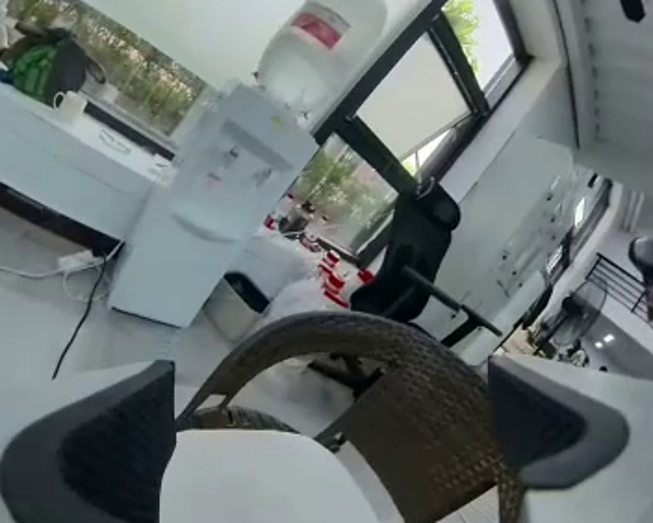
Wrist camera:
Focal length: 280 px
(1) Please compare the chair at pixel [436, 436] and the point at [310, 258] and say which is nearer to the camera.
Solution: The chair at pixel [436, 436] is closest.
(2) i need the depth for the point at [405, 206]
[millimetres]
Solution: It's roughly 1252 mm from the lens.
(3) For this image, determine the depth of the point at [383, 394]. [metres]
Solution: Estimated at 0.50 m.
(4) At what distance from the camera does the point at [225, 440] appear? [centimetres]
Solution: Roughly 37 cm from the viewpoint.
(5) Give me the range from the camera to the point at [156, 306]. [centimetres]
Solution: The point at [156, 306] sits about 88 cm away.
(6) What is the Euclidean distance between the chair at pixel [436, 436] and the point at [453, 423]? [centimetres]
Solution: My estimate is 4 cm.
